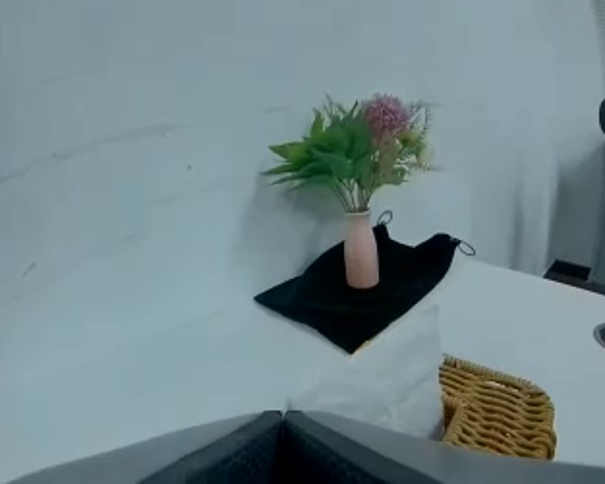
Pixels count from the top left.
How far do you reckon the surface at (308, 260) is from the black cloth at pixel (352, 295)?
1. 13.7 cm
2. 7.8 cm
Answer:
1.
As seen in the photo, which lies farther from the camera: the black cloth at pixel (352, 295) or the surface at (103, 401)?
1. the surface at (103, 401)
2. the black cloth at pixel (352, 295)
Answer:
2.
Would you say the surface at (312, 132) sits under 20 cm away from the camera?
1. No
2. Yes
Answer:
1.
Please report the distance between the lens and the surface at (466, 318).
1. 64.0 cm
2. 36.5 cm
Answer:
2.
